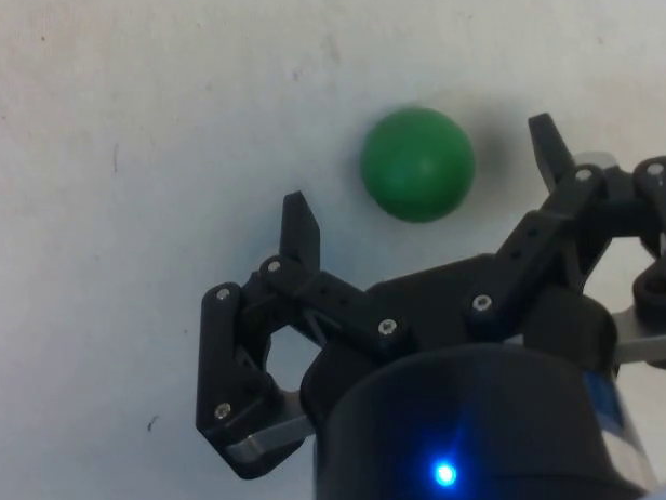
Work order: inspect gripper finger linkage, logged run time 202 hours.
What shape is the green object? Round, like a sphere
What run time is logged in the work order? 202 hours
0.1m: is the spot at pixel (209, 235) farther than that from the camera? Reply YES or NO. YES
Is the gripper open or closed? The gripper is open, with its two fingers spread apart.
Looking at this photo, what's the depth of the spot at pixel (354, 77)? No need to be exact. ~0.26m
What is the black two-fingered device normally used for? Gripping and picking things up
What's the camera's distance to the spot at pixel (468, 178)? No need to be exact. ~0.25m
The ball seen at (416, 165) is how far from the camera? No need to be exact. ~0.24m
